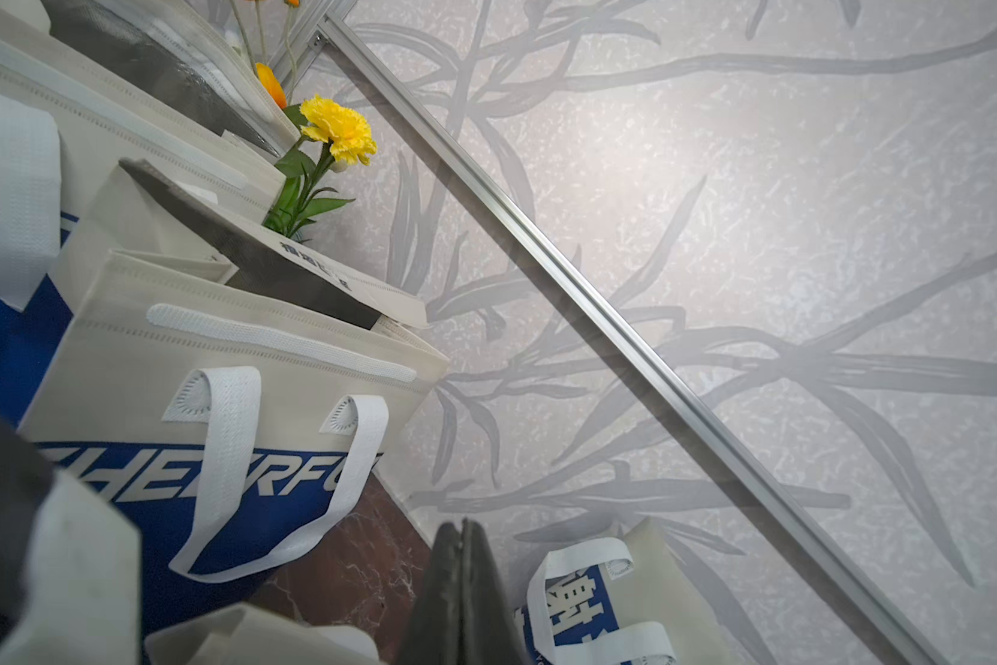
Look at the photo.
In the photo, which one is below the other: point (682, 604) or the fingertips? point (682, 604)
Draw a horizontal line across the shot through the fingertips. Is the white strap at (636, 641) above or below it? below
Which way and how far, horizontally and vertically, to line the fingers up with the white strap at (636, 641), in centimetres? right by 15.9 cm / down by 32.3 cm
